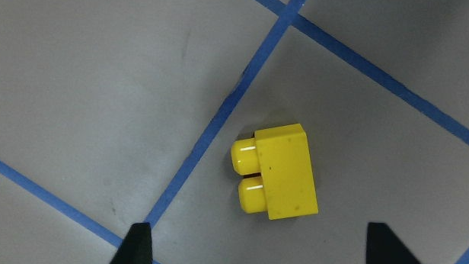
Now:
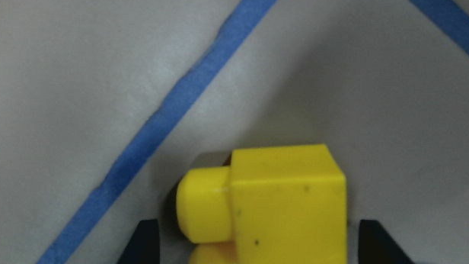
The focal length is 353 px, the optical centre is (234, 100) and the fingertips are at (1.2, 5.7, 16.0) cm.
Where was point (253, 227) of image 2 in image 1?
[268, 161]
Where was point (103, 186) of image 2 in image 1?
[190, 156]
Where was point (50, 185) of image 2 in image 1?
[163, 158]
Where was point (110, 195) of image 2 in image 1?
[194, 161]
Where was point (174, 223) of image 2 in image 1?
[230, 169]
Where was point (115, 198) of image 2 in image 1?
[197, 163]
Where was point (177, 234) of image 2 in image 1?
[230, 179]
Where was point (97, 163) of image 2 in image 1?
[186, 145]
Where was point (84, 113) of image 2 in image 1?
[179, 119]
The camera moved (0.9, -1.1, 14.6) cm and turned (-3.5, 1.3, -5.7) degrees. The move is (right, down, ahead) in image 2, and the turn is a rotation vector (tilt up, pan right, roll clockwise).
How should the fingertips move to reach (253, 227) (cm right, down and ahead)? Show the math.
Same point in image 1: (268, 161)
Lens distortion: small
Corrected for the turn = (268, 161) rotated by (3.5, -1.3, 5.7) degrees = (255, 142)
Parallax in y = 142 - 227 = -85 px
Pixels from centre = 142 - 100 = 42 px
Depth = (focal length * move down - pixels from centre * move ahead) / parallax = (353 * (-1.1) - 42 * 14.6) / (-85) = (-388.3 - 613.2) / (-85) = -1001.5 / (-85) = 11.8 cm
Right of the camera = (x - centre x) * depth / focal length = (253 - 234) * 11.8 / 353 = 0.6 cm
Down from the camera = (y - centre y) * depth / focal length = (227 - 100) * 11.8 / 353 = 4.2 cm
Offset = (right, down, depth) - fingertips = (0.6, 4.2, 11.8) - (1.2, 5.7, 16.0) = (-0.6, -1.5, -4.2) cm
Between the fingers? no
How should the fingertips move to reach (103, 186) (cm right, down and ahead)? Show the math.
Same point in image 1: (190, 156)
Lens distortion: small
Corrected for the turn = (190, 156) rotated by (3.5, -1.3, 5.7) degrees = (178, 129)
Parallax in x = 178 - 103 = 75 px
Pixels from centre = 178 - 234 = -56 px
Depth = (focal length * move right - pixels from centre * move ahead) / parallax = (353 * 0.9 - (-56) * 14.6) / 75 = (317.7 - (-817.6)) / 75 = 1135.3 / 75 = 15.1 cm
Right of the camera = (x - centre x) * depth / focal length = (103 - 234) * 15.1 / 353 = -5.6 cm
Down from the camera = (y - centre y) * depth / focal length = (186 - 100) * 15.1 / 353 = 3.7 cm
Offset = (right, down, depth) - fingertips = (-5.6, 3.7, 15.1) - (1.2, 5.7, 16.0) = (-6.8, -2.0, -0.9) cm
Between the fingers? no
